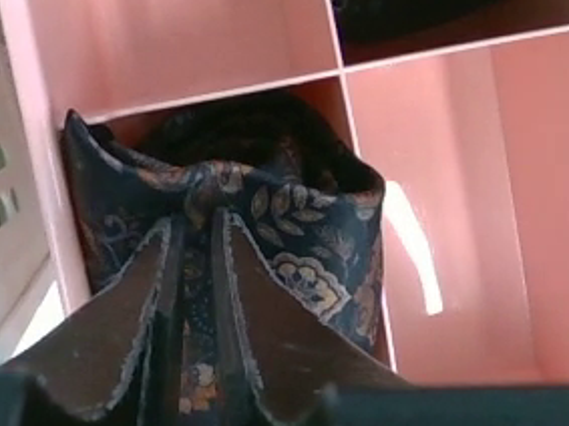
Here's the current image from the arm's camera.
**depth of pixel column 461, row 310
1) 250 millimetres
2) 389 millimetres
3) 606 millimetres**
1)

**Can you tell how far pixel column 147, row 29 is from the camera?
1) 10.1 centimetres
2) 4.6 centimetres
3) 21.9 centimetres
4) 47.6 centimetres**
3)

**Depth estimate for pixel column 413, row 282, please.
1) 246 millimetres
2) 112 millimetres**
1)

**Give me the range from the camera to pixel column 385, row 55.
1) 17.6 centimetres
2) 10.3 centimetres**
1)

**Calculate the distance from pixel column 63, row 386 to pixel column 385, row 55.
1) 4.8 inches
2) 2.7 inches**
1)

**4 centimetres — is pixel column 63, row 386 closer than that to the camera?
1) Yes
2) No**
2)

